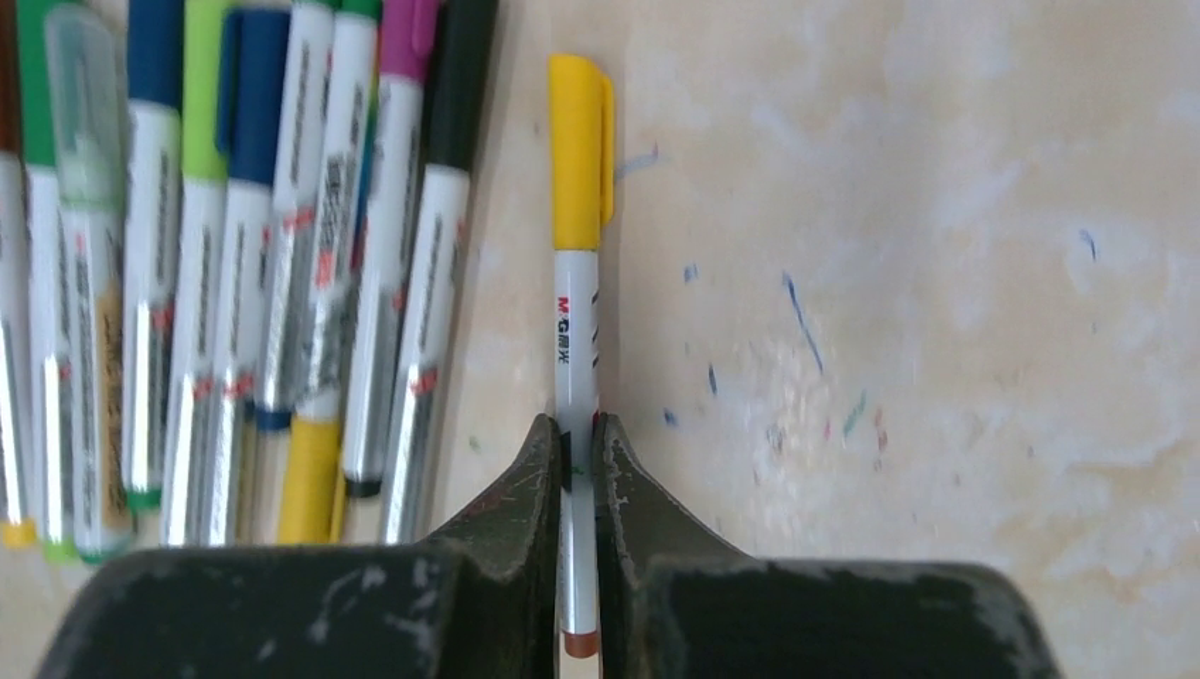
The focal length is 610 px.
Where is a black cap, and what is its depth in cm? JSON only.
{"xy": [460, 77], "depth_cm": 13.6}
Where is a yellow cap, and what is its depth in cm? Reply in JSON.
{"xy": [580, 85], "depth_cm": 13.3}
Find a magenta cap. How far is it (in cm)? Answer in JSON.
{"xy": [406, 31], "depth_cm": 13.6}
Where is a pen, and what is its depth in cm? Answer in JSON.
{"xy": [368, 361], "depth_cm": 14.6}
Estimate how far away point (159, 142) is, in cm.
14.3
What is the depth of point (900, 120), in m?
0.139
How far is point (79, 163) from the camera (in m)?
0.142
